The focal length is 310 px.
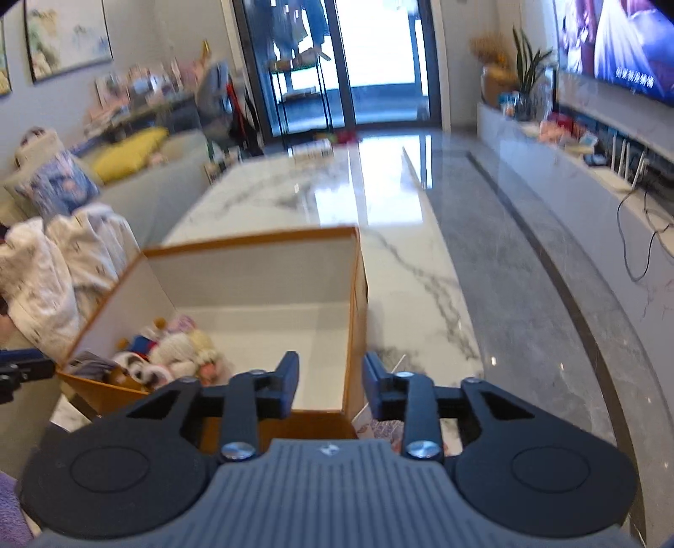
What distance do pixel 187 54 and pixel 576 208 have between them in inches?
123.71

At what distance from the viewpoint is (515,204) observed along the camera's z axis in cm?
132.0

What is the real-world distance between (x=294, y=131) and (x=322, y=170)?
1.993 meters

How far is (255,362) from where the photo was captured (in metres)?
0.352

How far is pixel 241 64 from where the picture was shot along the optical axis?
2207 mm

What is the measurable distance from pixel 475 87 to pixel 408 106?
0.682 meters

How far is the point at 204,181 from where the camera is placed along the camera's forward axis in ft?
4.797

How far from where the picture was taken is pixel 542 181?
128.0cm

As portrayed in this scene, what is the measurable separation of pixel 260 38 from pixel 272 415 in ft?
10.318

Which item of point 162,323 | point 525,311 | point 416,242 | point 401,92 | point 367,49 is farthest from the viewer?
point 401,92

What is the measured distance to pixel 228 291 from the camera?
40.7cm

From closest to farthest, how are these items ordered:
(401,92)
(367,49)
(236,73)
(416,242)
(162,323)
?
(162,323)
(416,242)
(236,73)
(367,49)
(401,92)

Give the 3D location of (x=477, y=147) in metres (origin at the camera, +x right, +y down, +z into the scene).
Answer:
(1.083, -1.008, 2.008)

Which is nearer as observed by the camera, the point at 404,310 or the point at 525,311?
the point at 404,310

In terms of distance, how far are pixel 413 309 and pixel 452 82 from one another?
2629 millimetres

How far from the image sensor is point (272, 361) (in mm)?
350

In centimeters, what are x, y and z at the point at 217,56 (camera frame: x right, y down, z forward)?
(-102.4, -202.4, 214.0)

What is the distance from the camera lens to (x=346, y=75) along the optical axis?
2.338 meters

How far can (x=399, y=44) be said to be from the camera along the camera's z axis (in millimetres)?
2134

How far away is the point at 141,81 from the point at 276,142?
1.370 meters

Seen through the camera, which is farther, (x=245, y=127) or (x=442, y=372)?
(x=245, y=127)

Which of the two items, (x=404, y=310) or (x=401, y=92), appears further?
(x=401, y=92)

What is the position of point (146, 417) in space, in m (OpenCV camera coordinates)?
(-0.049, 0.035, 0.067)
